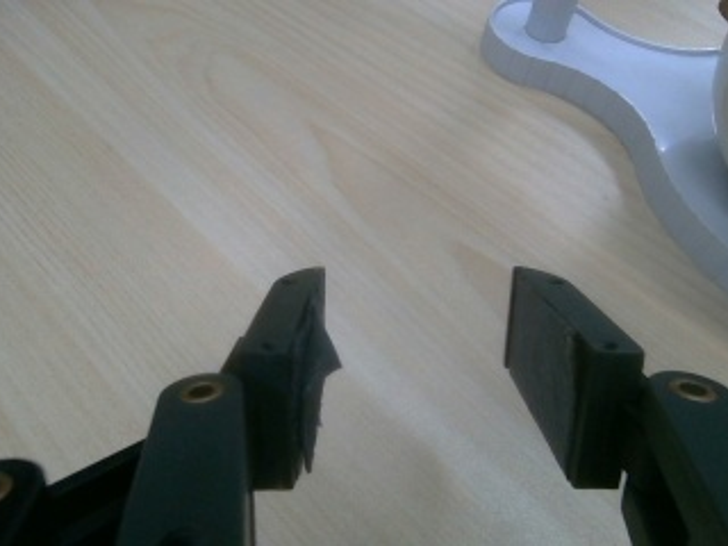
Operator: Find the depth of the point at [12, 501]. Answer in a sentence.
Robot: The point at [12, 501] lies at roughly 5.2 cm from the camera.
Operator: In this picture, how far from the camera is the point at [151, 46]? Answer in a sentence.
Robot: Measured from the camera, the point at [151, 46] is 24.3 cm away.
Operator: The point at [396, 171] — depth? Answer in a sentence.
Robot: The range from the camera to the point at [396, 171] is 20.5 cm.
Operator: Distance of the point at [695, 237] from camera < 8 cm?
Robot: no
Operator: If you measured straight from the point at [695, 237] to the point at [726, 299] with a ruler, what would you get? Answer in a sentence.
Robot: The vector from the point at [695, 237] to the point at [726, 299] has a length of 2.5 cm.
